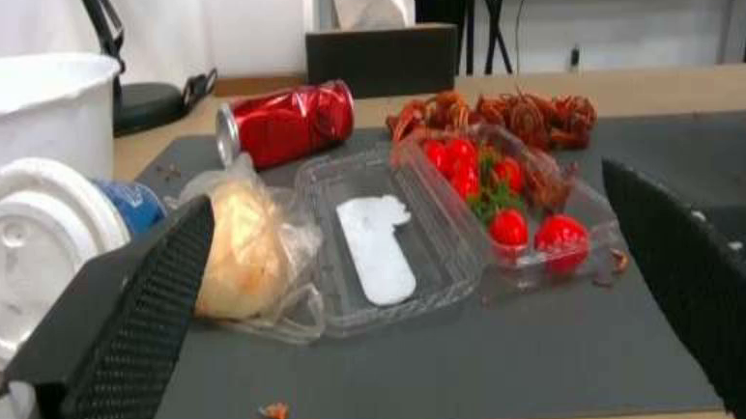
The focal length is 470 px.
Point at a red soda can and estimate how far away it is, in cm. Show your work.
Pixel: (280, 126)
Opposite edges: (217, 142), (351, 111)
Span in the image = √((351 - 217)² + (142 - 111)²) = 138 px
Real span ≈ 14.6 cm
Distance = focal length × real span / span in the image = 470 × 14.6 / 138 = 49.7 cm
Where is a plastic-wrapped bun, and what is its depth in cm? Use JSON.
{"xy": [245, 279], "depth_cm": 27.5}
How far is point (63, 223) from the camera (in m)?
0.237
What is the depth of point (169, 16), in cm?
79.3
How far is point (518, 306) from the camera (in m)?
0.289
